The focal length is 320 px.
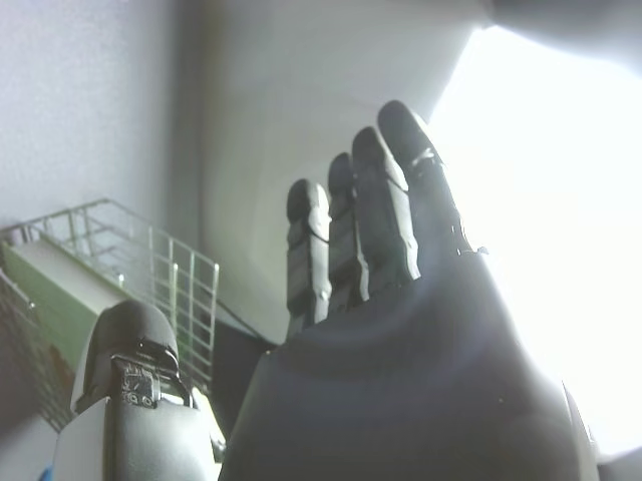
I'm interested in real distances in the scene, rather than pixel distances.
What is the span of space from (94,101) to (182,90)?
9.8cm

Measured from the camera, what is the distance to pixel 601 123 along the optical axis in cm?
30.5

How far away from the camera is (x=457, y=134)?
35.1 centimetres

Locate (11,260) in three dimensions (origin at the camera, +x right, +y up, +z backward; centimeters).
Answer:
(-27.3, -0.9, -26.4)

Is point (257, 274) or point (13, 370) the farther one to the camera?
point (257, 274)

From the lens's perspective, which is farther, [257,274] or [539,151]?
[257,274]

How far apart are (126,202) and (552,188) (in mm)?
464

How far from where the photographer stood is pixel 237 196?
45.8 centimetres

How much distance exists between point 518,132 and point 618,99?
8.5 centimetres

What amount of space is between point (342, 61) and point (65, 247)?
1.108ft

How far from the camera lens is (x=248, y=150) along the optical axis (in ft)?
1.382

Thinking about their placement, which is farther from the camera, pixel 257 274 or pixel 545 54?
pixel 257 274

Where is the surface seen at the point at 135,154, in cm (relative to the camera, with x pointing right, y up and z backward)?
(-21.5, 10.0, -34.2)

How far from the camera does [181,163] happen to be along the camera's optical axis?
404mm

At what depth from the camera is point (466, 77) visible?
32.3cm

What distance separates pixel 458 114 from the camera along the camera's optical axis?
1.119 feet

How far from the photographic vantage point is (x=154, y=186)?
38.2 cm

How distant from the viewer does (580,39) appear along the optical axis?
27.9cm

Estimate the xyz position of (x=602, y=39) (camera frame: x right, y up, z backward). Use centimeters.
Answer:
(22.7, 18.2, -27.4)

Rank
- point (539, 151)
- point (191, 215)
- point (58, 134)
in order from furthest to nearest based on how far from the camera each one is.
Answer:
1. point (191, 215)
2. point (539, 151)
3. point (58, 134)

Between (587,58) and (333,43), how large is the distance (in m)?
0.239

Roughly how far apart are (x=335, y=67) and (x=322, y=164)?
0.354 feet

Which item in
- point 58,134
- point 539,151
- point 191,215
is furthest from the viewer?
point 191,215
